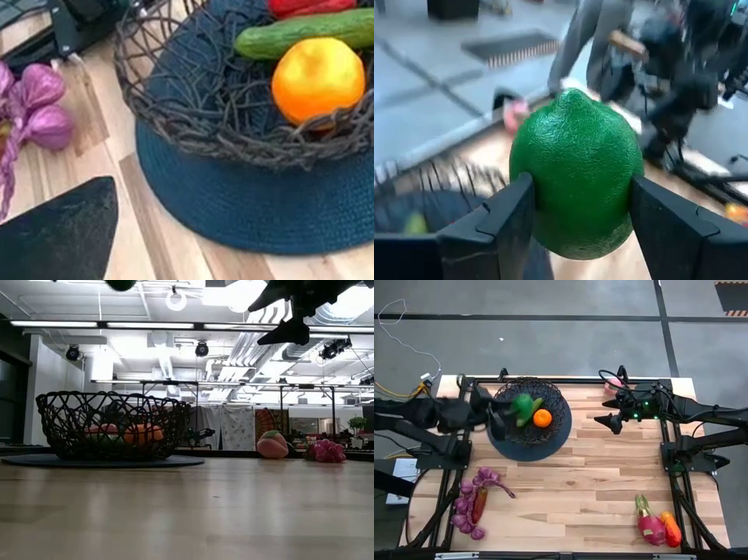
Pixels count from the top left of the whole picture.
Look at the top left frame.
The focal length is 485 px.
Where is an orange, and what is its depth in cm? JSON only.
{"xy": [317, 79], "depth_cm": 37.8}
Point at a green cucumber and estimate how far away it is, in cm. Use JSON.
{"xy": [325, 30], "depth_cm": 43.5}
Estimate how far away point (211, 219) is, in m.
0.41
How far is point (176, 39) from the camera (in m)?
0.56
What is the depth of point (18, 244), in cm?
7.1
